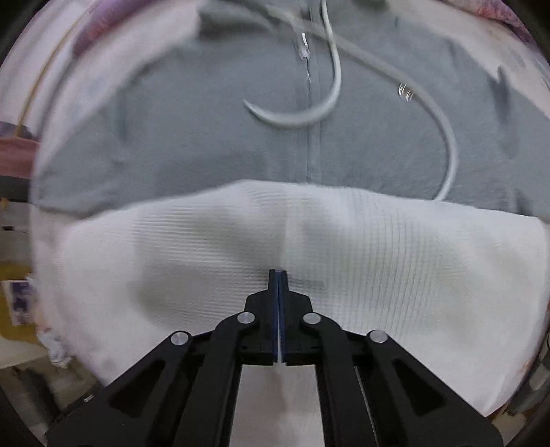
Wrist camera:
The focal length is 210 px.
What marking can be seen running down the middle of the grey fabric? A thin vertical line, resembling a zip or seam, runs down the middle of the grey fabric.
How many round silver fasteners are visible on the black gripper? Four round silver fasteners are visible on the black gripper.
State how much farther from the camera the grey zip hoodie at (206, 137) is than the surface at (393, 197). roughly 1.1 inches
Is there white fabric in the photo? Yes, there is white fabric in the photo.
